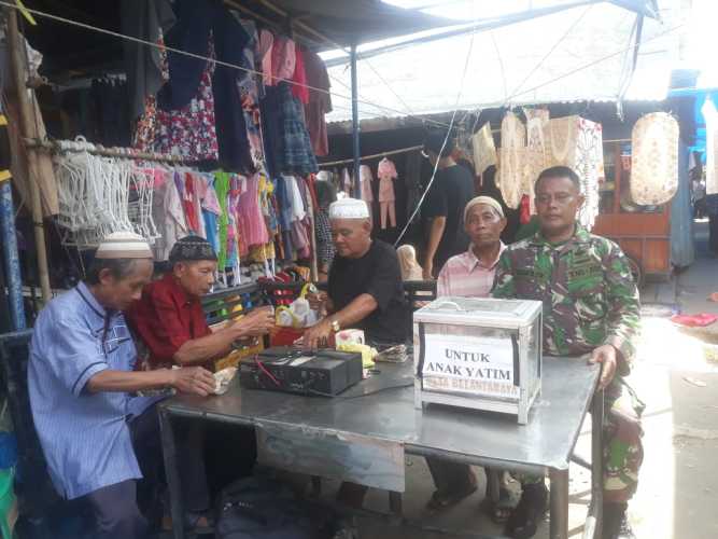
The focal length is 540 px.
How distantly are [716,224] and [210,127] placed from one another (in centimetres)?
1302

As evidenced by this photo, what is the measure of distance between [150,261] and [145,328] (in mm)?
452

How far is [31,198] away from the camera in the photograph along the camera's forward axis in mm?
2930

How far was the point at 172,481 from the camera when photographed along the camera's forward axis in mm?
2137

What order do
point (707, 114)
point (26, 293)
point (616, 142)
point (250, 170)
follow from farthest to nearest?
point (616, 142), point (707, 114), point (250, 170), point (26, 293)

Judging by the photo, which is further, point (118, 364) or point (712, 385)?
point (712, 385)

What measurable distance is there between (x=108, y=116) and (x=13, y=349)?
2998mm

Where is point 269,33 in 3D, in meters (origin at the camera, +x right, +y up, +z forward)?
(-0.76, 2.00, 4.64)

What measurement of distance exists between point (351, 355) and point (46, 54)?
488 centimetres

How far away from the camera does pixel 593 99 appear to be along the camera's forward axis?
6.65 metres

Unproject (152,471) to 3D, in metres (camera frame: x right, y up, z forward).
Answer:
(-0.96, -0.94, 2.53)

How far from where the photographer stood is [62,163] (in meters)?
3.12

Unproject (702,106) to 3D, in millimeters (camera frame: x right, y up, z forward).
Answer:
(4566, 2169, 7238)

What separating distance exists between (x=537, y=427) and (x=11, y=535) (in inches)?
86.6

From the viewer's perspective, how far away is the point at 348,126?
26.2 ft

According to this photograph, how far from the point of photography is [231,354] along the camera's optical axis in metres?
3.27

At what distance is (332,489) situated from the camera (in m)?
3.20

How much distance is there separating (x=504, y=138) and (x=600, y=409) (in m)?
4.70

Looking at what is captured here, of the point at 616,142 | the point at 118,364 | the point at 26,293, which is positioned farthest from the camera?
the point at 616,142

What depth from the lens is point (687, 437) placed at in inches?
146

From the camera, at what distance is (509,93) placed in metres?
6.89

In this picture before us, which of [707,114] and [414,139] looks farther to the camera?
[414,139]

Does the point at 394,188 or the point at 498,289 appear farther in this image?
the point at 394,188
